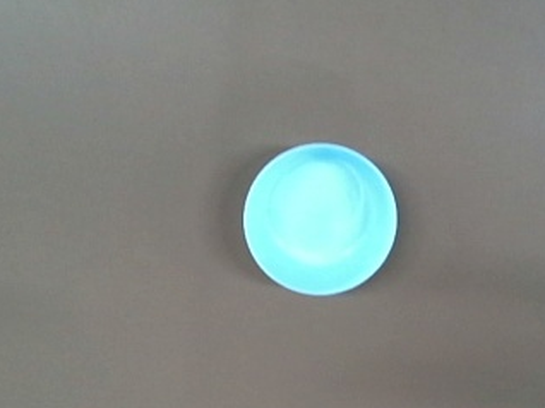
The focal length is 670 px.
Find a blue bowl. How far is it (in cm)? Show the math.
Position in the image: (319, 216)
Endpoints: (242, 219), (398, 219)
Span in pixels = 398 − 242 = 156 px
True span ≈ 12.4 cm
Distance from the camera = focal length × true span ÷ span in pixels = 670 × 12.4 ÷ 156 = 53.3 cm
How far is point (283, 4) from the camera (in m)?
0.51
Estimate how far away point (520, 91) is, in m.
0.54
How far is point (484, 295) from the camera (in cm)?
58.5
